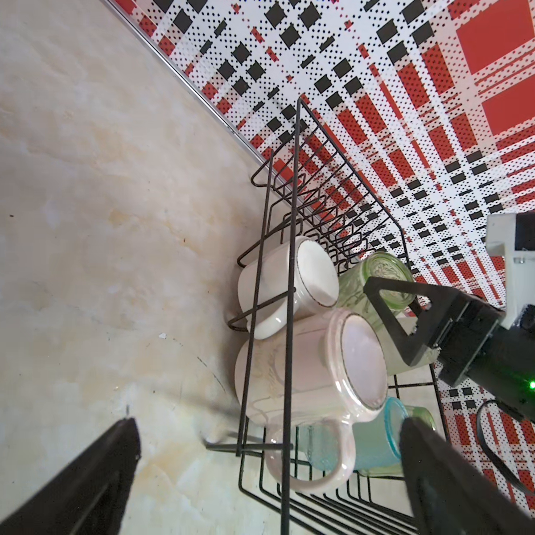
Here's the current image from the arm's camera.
If the hand keeps moving straight where it points, how far until the fingertips are level with the white mug located at (x=338, y=359)? A rough figure will do. Reply in plain English.
Answer:
For the fingertips to be even with the white mug located at (x=338, y=359), the arm must advance 109 mm.
If you want to line up with the white mug located at (x=338, y=359), is it a left or a right move? Reply in plain English.
Answer:
Aligning the TCP with the white mug located at (x=338, y=359) requires a shift to the right.
